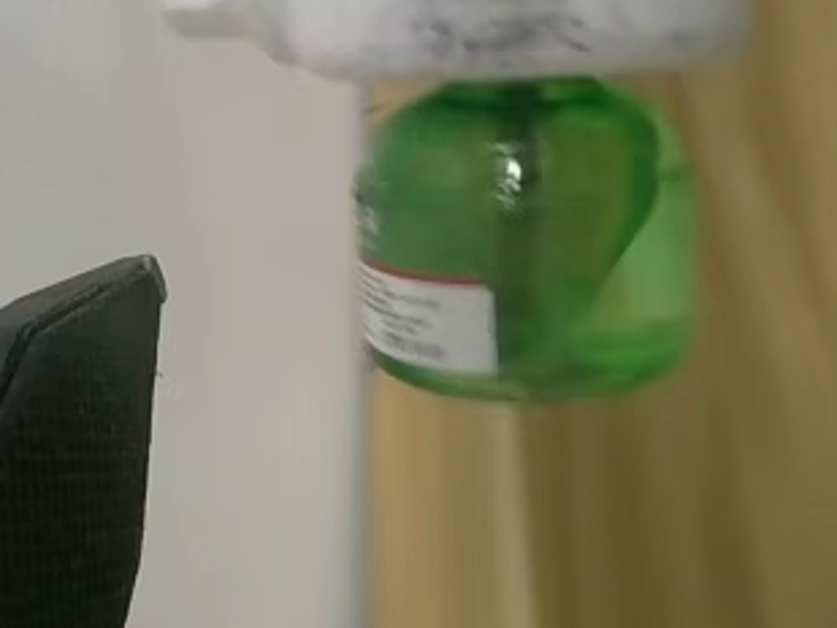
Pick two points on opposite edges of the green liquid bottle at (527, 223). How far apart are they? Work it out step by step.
Actual size ≈ 3.5 cm
Opposite edges: (519, 83), (538, 396)
Size in the image = √((538 − 519)² + (396 − 83)²) = 314 px
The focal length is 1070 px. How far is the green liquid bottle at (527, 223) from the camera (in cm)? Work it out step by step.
Distance = focal length × actual size / size in the image = 1070 × 3.5 / 314 = 11.9 cm
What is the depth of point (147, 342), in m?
0.10
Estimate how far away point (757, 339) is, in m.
0.23
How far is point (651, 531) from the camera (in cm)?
22.7
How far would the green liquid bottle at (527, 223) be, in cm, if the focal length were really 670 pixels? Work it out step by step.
Distance = focal length × actual size / size in the image = 670 × 3.5 / 314 = 7.5 cm
